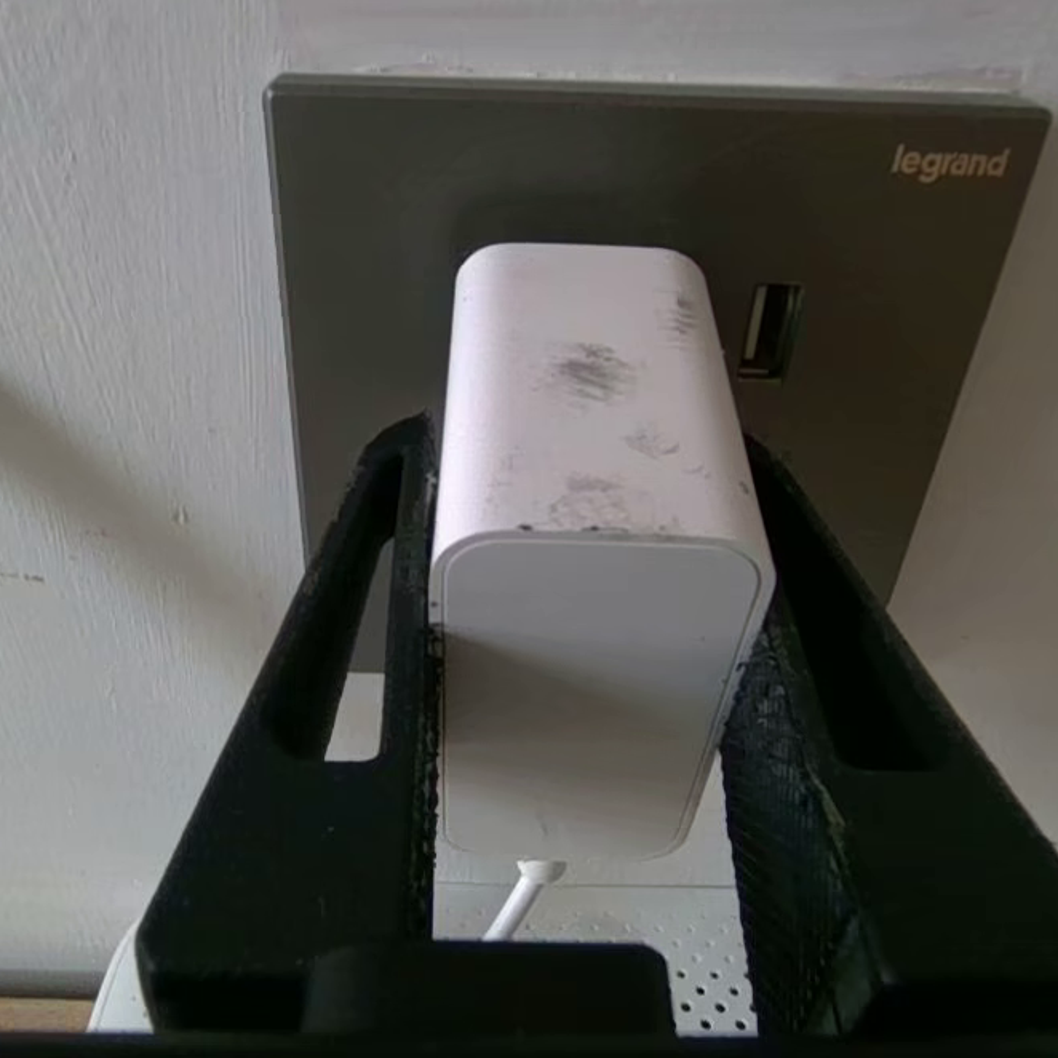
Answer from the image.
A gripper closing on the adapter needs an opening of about 30 mm.
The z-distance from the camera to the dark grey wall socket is 131 mm.
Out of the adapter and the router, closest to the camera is the adapter.
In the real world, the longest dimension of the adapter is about 72 mm.
